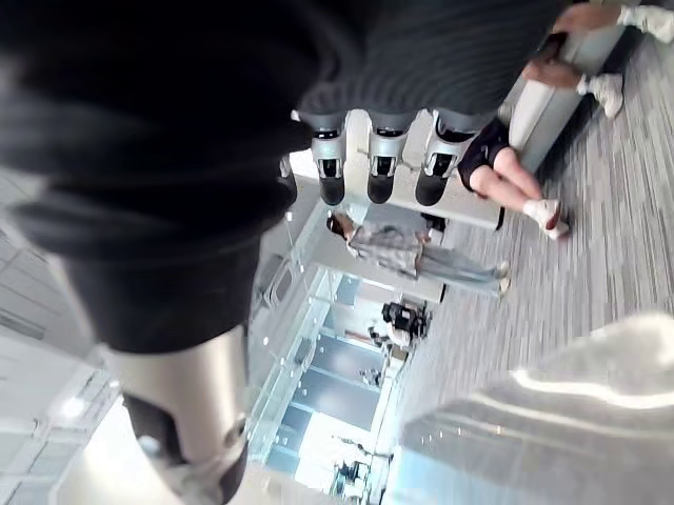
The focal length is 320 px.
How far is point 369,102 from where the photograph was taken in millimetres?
74

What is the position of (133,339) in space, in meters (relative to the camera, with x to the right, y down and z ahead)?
(-0.035, 0.014, 0.058)

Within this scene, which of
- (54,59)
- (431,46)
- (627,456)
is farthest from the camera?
(627,456)

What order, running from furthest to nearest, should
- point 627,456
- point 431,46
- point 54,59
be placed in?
1. point 627,456
2. point 431,46
3. point 54,59

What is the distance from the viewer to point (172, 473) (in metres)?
0.072

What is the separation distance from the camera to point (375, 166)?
18.0 cm

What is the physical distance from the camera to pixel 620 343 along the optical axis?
0.206 meters

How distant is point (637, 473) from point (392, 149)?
0.221 m

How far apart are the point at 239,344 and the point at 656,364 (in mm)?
236

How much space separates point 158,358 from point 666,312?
0.851ft

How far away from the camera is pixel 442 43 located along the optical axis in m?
0.060

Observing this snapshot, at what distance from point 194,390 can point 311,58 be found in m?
0.066

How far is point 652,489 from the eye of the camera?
0.159 meters

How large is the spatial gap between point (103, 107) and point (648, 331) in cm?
27.4

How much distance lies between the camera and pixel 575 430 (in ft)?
0.719

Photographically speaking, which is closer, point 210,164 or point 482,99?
point 210,164

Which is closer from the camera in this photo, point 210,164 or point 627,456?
point 210,164

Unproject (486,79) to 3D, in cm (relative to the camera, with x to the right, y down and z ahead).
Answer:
(3.5, -4.1, 7.0)

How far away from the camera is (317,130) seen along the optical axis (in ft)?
0.378

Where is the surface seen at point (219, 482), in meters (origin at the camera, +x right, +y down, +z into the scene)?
(-0.026, 0.053, 0.077)

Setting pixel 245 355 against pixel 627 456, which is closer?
pixel 245 355

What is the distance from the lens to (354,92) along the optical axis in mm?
71

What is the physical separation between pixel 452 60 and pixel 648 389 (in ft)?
0.738
